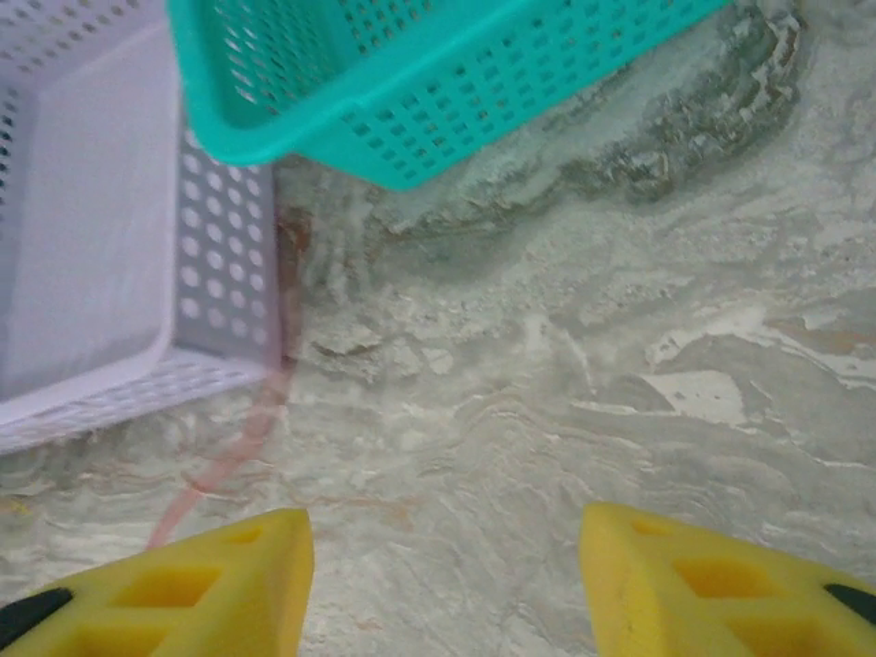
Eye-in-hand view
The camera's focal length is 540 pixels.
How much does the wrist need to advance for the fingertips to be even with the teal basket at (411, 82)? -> 11.6 cm
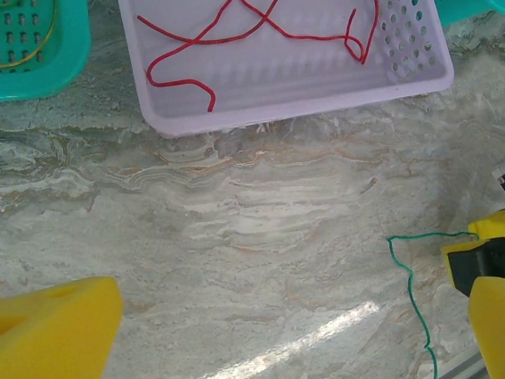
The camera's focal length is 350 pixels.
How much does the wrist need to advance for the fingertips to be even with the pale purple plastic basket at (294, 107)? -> 17.1 cm
